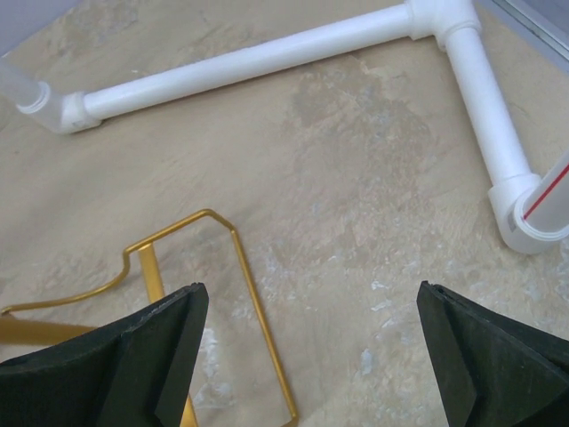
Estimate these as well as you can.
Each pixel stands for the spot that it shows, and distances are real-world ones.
(1) Calculate the distance from pixel x=418, y=354 to pixel x=389, y=316.
Solution: 3.0 cm
(2) What's the z-distance of pixel x=418, y=253 from the camera?
Solution: 26.7 cm
(3) Out of pixel x=287, y=118 and pixel x=551, y=219, which one is the farther away?
Solution: pixel x=287, y=118
(4) Which one is farther, camera-wise: pixel x=389, y=316 or pixel x=115, y=279?
Solution: pixel x=115, y=279
(5) What distance is there between pixel x=412, y=359 and pixel x=418, y=253?
Solution: 7.2 cm
(6) Depth to pixel x=418, y=354, please.
Solution: 24.6 cm
